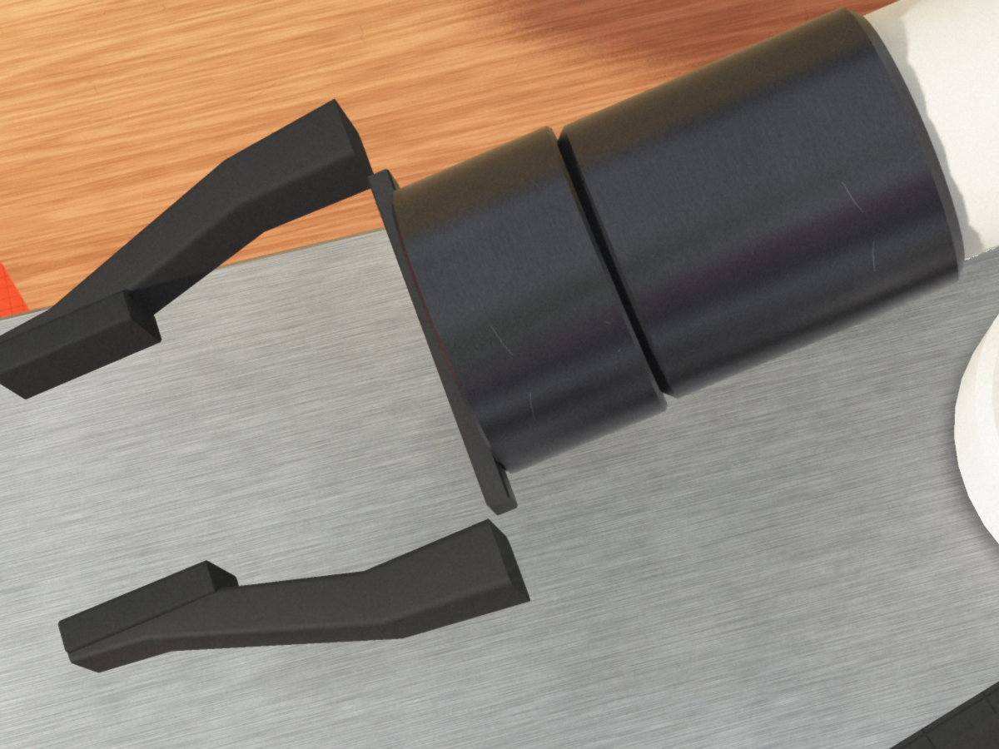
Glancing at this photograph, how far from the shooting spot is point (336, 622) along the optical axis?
1.503ft

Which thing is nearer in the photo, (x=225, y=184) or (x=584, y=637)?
(x=225, y=184)

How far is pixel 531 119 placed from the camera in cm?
103.6

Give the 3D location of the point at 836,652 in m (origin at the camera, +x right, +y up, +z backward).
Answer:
(0.099, -0.082, -0.574)

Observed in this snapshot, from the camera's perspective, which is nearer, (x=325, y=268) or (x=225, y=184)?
(x=225, y=184)

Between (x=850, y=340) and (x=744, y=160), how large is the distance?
7.04 inches

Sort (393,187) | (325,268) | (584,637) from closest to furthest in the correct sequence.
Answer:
(393,187) < (584,637) < (325,268)

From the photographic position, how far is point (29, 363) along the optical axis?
49.6 centimetres

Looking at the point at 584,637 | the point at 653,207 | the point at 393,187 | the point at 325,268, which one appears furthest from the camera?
the point at 325,268

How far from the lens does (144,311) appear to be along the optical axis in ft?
1.661

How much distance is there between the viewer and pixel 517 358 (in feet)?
1.466

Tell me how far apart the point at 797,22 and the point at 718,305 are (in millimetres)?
598

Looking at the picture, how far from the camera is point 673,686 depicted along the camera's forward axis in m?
0.570

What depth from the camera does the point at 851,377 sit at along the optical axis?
604 mm

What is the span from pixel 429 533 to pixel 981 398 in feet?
0.550

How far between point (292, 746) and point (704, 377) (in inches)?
7.16

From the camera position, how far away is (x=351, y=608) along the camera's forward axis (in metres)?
0.458

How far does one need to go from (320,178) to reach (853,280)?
13.9 centimetres

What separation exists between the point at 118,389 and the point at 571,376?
203 millimetres

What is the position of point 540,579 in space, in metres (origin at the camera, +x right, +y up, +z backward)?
(0.012, -0.061, -0.581)

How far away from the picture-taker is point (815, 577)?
0.582 m

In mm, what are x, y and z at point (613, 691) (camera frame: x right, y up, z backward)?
(33, -93, -570)
